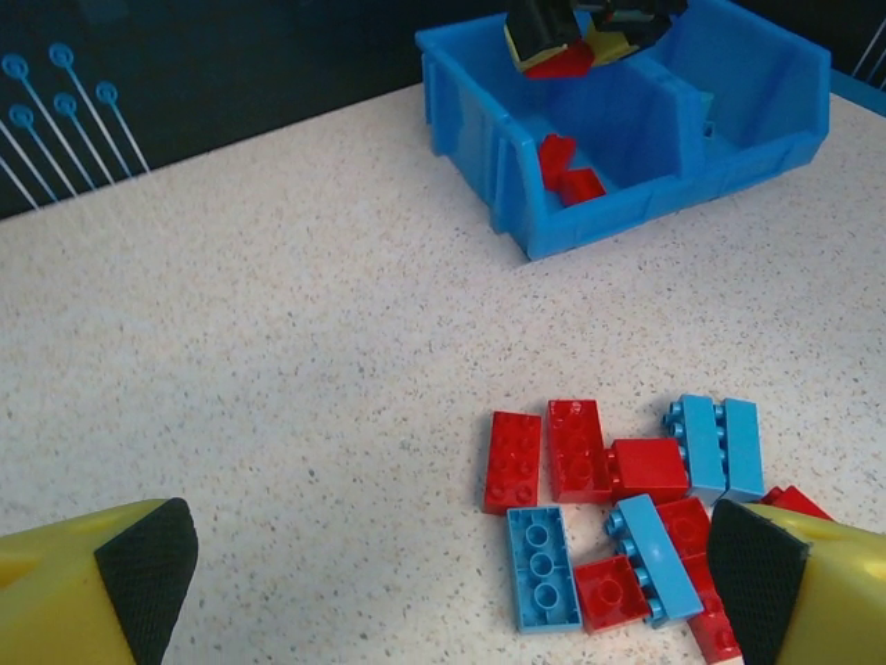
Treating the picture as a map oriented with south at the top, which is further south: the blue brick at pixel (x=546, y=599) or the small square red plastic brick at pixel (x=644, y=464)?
the small square red plastic brick
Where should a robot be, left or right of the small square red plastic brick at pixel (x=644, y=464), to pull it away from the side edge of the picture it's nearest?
left
